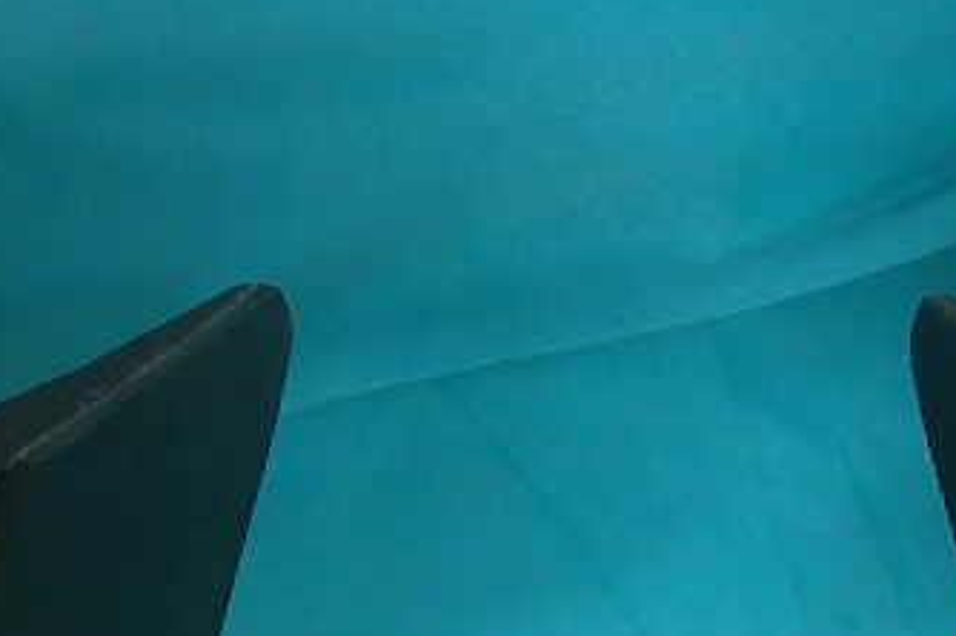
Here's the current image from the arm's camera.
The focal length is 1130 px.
[INFO] the teal cloth seen at (608,141) offset from the jaw tips along pointing direction: 3.0 inches
[INFO] side shift to align with the teal cloth seen at (608,141): 0.1 inches to the right
